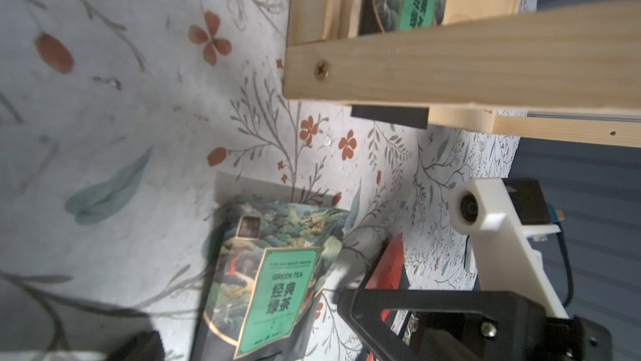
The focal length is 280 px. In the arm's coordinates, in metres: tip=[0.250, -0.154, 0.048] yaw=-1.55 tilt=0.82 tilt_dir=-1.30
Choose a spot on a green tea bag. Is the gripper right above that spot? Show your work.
Green tea bag: at (270, 283)
Where the gripper would land: (239, 305)
Offset right in the image ≈ 0.015 m
Offset up in the image ≈ 0.004 m
Image right, in the arm's axes = (cos(yaw), sin(yaw)) = (cos(-1.55), sin(-1.55)) = (0.021, -1.000)
Image up, in the arm's axes = (-sin(yaw), cos(yaw)) = (1.000, 0.021)
Move = offset right × image right + offset up × image up = 0.015 × (0.021, -1.000) + 0.004 × (1.000, 0.021) = (0.004, -0.015) m
New position = tip + move = (0.250, -0.154) + (0.004, -0.015) = (0.254, -0.169) m
Length of the move = √(0.004² + (-0.015)²) = 0.016 m
Lined up (within 0.02 m)? 0.016 < 0.02, so yes
